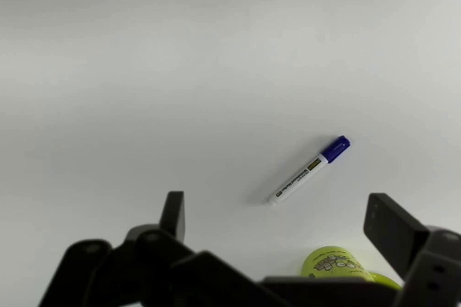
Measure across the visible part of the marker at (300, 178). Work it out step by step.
Physical size ≈ 13.2 cm
Opposite edges: (271, 203), (347, 139)
Size in the image = √((347 - 271)² + (203 - 139)²) = 99 px
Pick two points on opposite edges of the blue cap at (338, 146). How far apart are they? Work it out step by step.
Physical size ≈ 3.7 cm
Opposite edges: (325, 158), (346, 139)
Size in the image = √((346 - 325)² + (158 - 139)²) = 28 px
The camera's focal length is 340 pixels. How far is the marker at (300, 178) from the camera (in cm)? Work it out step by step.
Depth = focal length · physical size / size in the image = 340 · 13.2 / 99 = 45.3 cm
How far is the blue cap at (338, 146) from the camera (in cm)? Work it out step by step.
Depth = focal length · physical size / size in the image = 340 · 3.7 / 28 = 44.9 cm
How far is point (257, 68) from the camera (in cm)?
43.7
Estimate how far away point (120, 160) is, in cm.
46.8
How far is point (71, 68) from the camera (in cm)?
44.1
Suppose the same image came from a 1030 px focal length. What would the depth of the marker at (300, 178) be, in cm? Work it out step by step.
Depth = focal length · physical size / size in the image = 1030 · 13.2 / 99 = 137.3 cm
